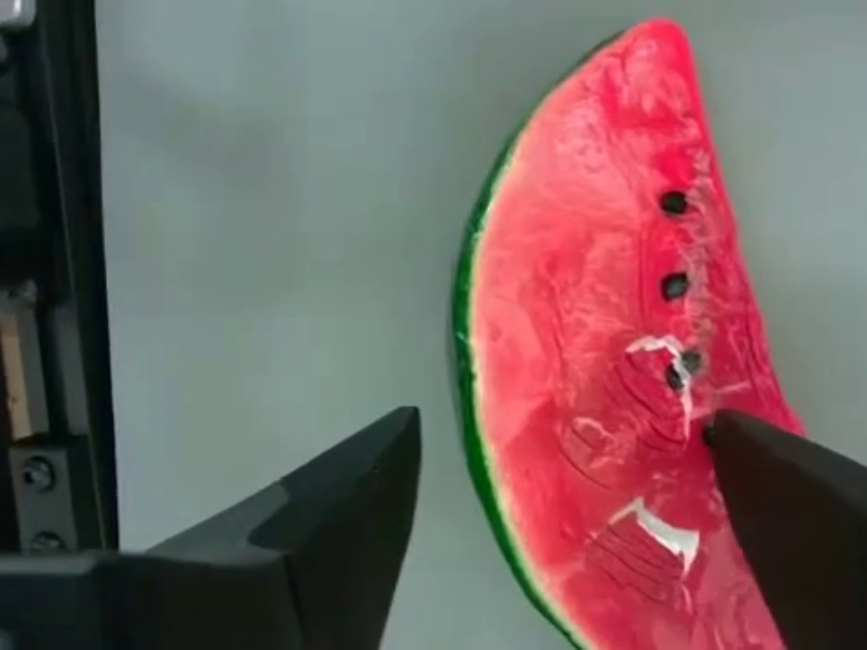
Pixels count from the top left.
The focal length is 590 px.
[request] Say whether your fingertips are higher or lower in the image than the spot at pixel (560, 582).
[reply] Higher.
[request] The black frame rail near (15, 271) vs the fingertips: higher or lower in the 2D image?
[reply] Higher.
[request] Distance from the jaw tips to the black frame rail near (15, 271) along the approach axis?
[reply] 4.3 centimetres.
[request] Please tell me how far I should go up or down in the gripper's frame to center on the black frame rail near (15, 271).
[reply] Up: 2.0 centimetres.
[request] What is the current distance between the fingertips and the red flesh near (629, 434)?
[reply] 1.3 centimetres.
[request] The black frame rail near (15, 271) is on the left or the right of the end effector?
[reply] Left.
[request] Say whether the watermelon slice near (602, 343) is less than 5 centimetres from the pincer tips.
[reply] Yep.
